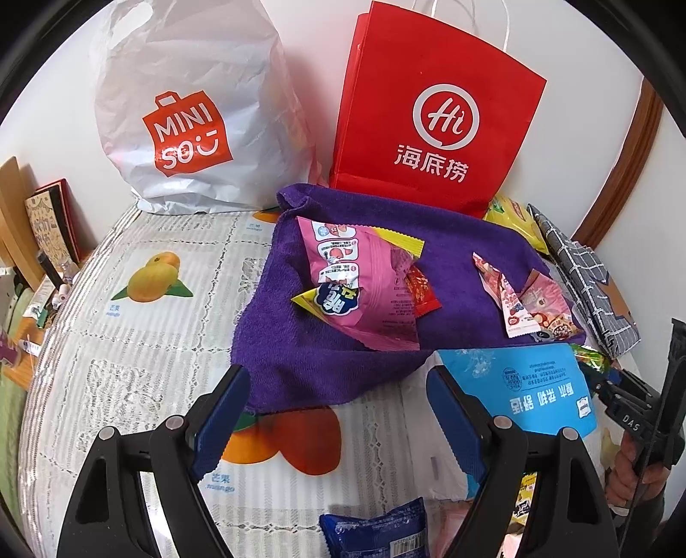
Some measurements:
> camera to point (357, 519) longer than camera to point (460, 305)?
no
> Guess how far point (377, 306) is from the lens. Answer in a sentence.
The z-distance from the camera to point (377, 306) is 165 millimetres.
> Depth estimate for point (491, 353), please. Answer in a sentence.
Point (491, 353) lies at roughly 140 millimetres from the camera.
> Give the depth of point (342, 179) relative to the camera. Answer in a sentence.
The camera is separated from point (342, 179) by 296 millimetres.
